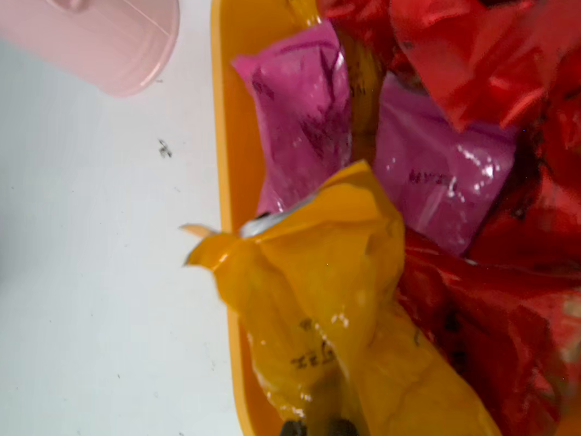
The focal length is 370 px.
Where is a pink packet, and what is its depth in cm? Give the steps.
Location: (297, 80)
Edge pixels: (258, 123), (350, 108)
Span in pixels = sqrt((350 - 258)**2 + (123 - 108)**2) = 93 px
True span ~ 3.6 cm
Distance = focal length * true span / span in pixels = 370 * 3.6 / 93 = 14.3 cm
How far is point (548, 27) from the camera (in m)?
0.092
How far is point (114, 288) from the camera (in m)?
0.263
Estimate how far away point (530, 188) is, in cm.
11.7
